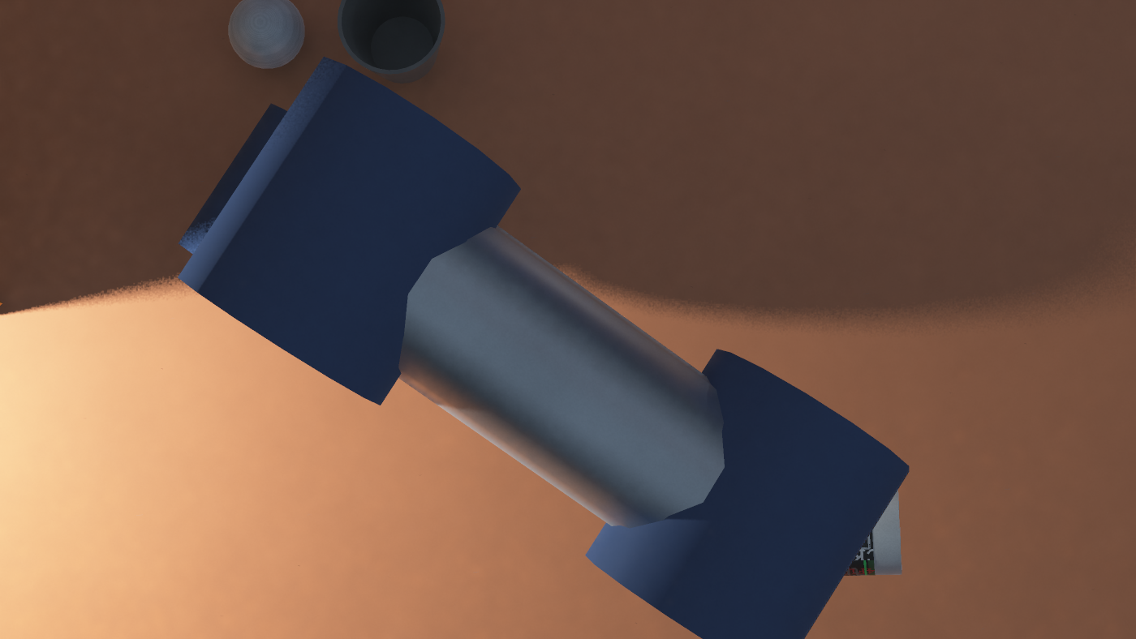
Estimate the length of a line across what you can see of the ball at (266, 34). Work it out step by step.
True span: about 5.5 cm
Edges: (229, 34), (304, 34)
Apparent span = 304 - 229 = 75 px
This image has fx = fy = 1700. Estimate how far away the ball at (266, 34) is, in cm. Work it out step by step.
Depth = focal length * true span / apparent span = 1700 * 5.5 / 75 = 124.7 cm
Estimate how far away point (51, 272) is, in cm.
129.0
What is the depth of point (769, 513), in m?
0.705
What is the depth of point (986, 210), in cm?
129.6
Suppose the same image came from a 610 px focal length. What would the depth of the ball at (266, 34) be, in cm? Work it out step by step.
Depth = focal length * true span / apparent span = 610 * 5.5 / 75 = 44.7 cm
